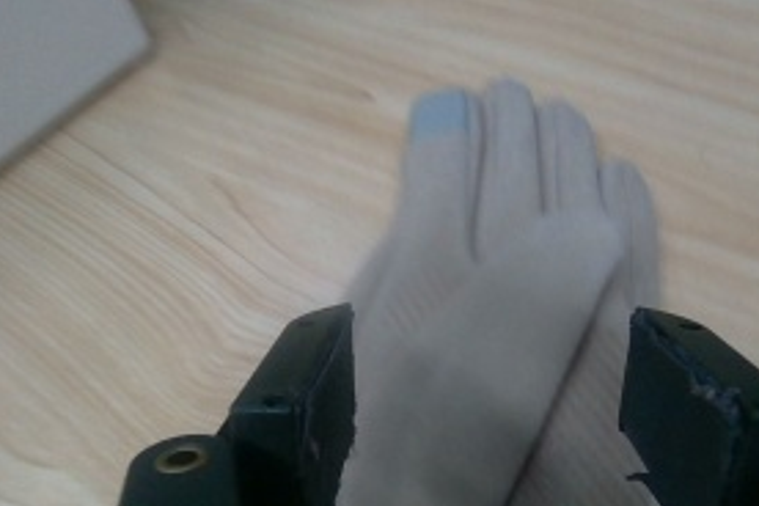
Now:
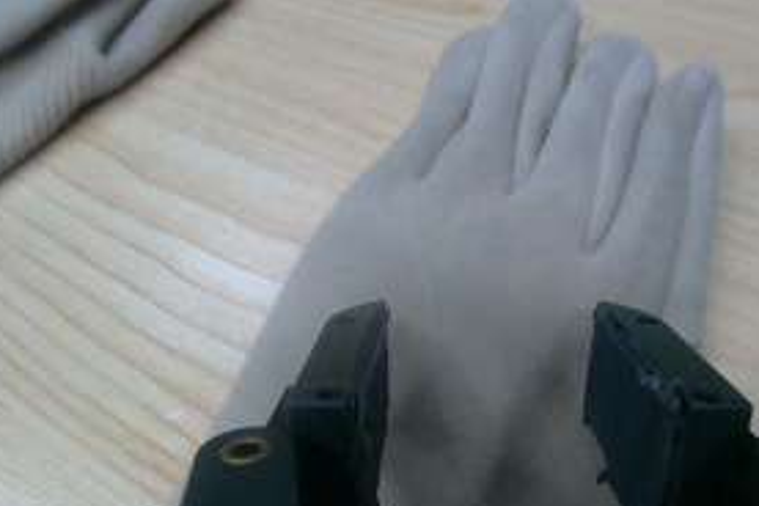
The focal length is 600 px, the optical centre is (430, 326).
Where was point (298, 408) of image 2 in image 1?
on the gripper
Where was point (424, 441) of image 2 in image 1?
moved
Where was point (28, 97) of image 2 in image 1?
out of view
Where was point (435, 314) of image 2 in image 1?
moved
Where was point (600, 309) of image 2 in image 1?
on the gripper
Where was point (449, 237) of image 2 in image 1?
moved
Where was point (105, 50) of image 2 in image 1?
out of view
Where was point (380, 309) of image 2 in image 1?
on the gripper
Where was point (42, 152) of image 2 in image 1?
out of view
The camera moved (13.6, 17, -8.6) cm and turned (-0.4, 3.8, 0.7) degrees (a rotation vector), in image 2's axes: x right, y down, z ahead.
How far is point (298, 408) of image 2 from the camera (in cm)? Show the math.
Match in image 1: it moves with the camera, so can't triangulate
Estimated depth ≈ 7.1 cm
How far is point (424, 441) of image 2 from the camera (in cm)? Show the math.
Match in image 1: it moved, so can't triangulate
Estimated depth ≈ 10.6 cm
